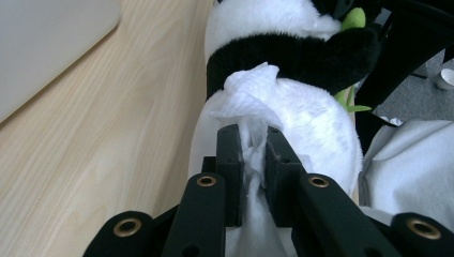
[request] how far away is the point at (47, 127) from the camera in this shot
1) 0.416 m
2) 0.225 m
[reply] 2
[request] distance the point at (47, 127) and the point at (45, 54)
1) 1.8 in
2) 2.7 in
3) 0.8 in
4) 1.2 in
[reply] 2
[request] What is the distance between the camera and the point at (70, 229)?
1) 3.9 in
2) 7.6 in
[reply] 2
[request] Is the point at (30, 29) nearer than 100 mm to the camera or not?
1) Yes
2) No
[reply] 2
